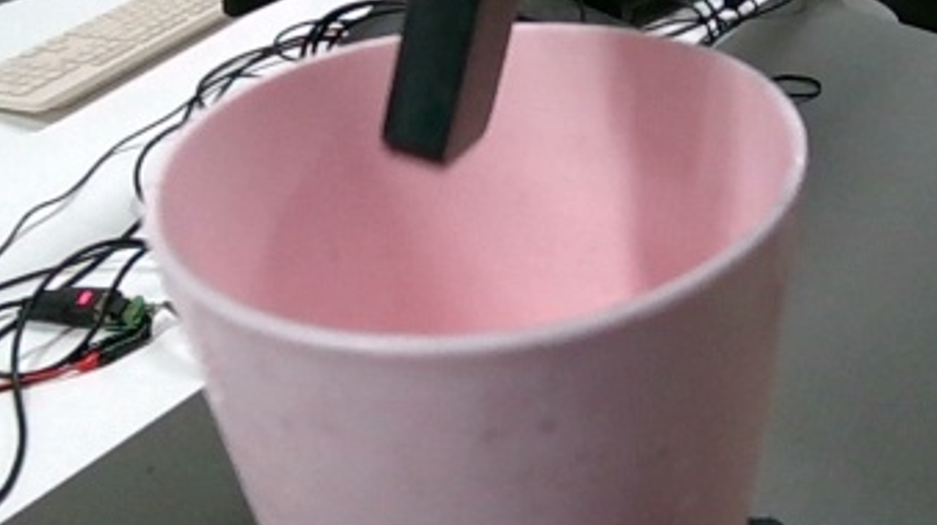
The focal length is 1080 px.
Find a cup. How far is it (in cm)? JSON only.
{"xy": [490, 454], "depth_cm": 9.0}
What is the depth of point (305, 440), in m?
0.09
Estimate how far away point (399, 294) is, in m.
0.15
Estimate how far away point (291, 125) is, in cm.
13.5
